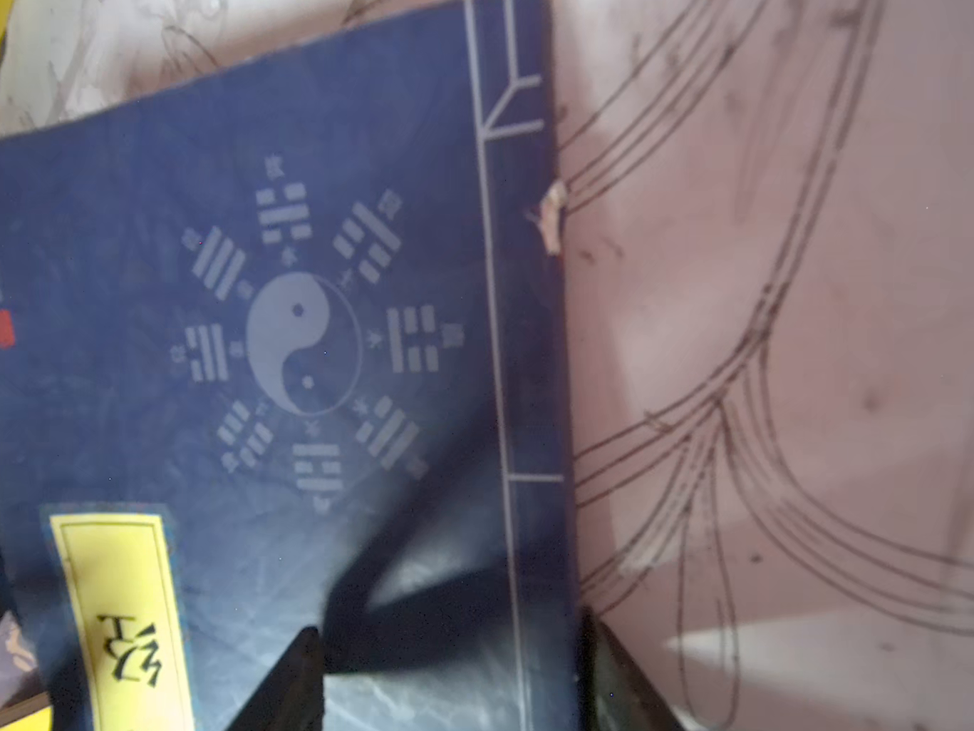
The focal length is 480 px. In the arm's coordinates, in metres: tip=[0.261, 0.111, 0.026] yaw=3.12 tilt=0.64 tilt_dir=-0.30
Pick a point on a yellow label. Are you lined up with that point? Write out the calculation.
Yellow label: at (112, 546)
Going straight down, the gripper lands at: (443, 655)
Gap right in the picture ≈ -0.071 m
Gap up in the picture ≈ 0.010 m
Picture right, in the arm's axes = (cos(yaw), sin(yaw)) = (cos(3.12), sin(3.12)) = (-1.000, 0.022)
Picture up, in the arm's axes = (-sin(yaw), cos(yaw)) = (-0.022, -1.000)
Move = gap right · picture right + gap up · picture up = -0.071 · (-1.000, 0.022) + 0.010 · (-0.022, -1.000) = (0.071, -0.012) m
New position = tip + move = (0.261, 0.111) + (0.071, -0.012) = (0.332, 0.099) m
Length of the move = √(0.071² + (-0.012)²) = 0.072 m
Lined up (within 0.02 m)? 0.072 ≥ 0.02, so no
